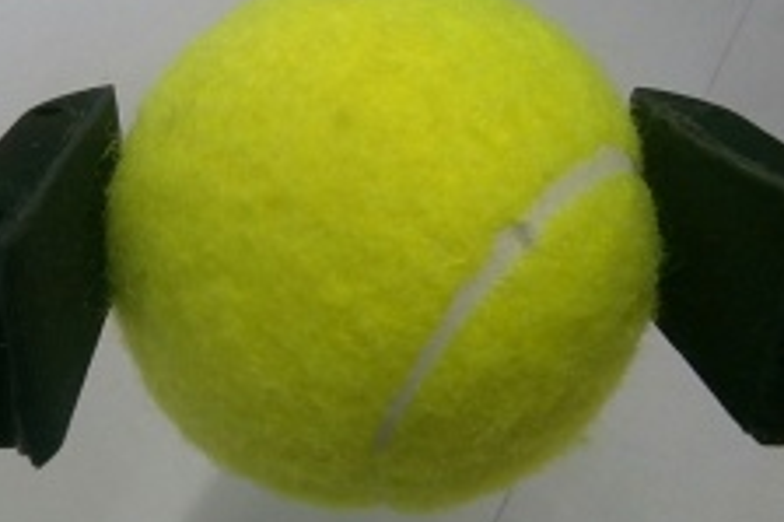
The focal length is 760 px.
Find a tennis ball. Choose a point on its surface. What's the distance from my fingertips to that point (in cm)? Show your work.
Where the fingertips would meet: at (355, 174), depth: about 10.8 cm
Tennis ball: at (379, 232), depth: about 7.8 cm
Ahead = object depth - fingertip depth = 7.8 - 10.8 = -3.0 cm
Right of the fingertips: about 0.1 cm
Down from the fingertips: about 0.7 cm
Total distance = sqrt(ahead^2 + right^2 + down^2) = sqrt((-3.0)^2 + 0.1^2 + 0.7^2) = 3.1 cm
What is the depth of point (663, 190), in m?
0.100
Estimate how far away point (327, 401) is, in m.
0.082
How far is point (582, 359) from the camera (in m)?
0.085
